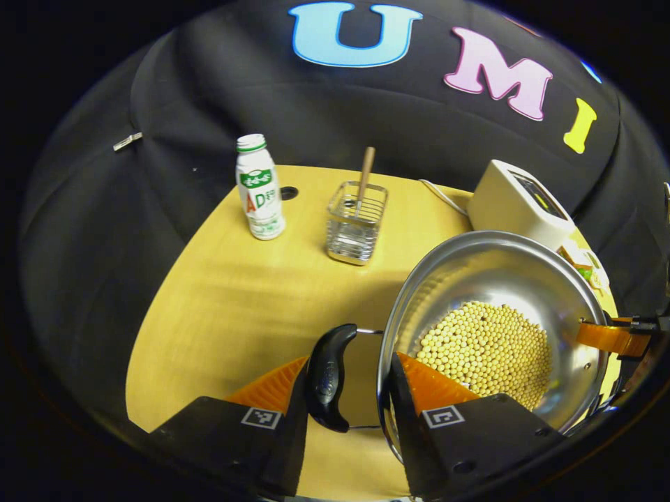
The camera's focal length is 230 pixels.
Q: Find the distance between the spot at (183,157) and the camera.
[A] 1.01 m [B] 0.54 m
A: [B] 0.54 m
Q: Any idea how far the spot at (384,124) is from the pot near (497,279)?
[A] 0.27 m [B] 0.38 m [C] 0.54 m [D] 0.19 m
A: [C] 0.54 m
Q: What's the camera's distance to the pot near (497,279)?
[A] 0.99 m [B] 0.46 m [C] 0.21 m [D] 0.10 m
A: [C] 0.21 m
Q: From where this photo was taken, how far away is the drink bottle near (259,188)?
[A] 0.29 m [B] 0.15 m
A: [A] 0.29 m
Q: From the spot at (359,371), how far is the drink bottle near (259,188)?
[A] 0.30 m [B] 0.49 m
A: [A] 0.30 m
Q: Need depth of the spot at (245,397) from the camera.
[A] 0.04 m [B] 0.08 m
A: [B] 0.08 m
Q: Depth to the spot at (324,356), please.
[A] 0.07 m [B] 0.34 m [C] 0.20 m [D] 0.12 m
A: [D] 0.12 m
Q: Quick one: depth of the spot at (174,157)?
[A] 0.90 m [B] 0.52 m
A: [B] 0.52 m
